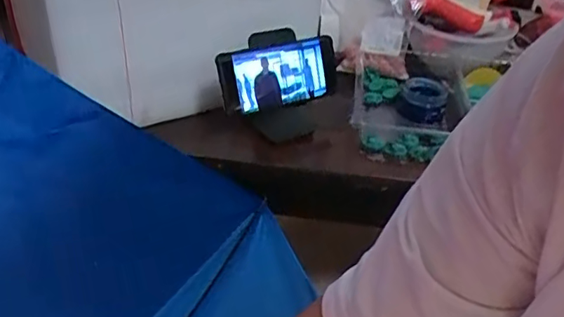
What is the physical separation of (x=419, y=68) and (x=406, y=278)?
0.539 metres

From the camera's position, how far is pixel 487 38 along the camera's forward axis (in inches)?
30.26

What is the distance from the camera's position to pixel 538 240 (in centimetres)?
24.9

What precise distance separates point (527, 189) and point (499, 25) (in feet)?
1.978

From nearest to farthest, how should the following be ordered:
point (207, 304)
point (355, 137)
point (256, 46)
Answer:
point (207, 304) < point (256, 46) < point (355, 137)

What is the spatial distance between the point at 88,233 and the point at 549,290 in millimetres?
309

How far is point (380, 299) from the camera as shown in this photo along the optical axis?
1.016 ft

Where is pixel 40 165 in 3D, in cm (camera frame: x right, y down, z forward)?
(-17.8, 0.5, 40.0)

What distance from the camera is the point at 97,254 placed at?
40.0cm

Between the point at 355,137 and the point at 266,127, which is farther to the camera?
the point at 355,137

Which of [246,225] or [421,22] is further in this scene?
[421,22]

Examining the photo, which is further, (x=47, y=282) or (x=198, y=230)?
(x=198, y=230)

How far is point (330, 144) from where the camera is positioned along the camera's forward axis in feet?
2.285

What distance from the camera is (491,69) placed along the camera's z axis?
76.6cm

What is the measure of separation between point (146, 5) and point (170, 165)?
20.1cm

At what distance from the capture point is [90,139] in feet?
1.360

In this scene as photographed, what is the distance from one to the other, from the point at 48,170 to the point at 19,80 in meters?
0.068

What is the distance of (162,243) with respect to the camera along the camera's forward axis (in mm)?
422

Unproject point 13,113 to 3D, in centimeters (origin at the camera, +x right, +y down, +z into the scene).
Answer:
(-19.0, -3.2, 38.6)

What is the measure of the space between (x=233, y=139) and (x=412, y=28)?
0.316m

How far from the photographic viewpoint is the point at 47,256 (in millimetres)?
382

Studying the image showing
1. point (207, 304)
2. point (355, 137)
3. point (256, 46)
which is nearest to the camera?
point (207, 304)

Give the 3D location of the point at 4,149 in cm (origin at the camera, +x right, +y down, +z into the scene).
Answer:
(-19.7, -0.6, 38.6)
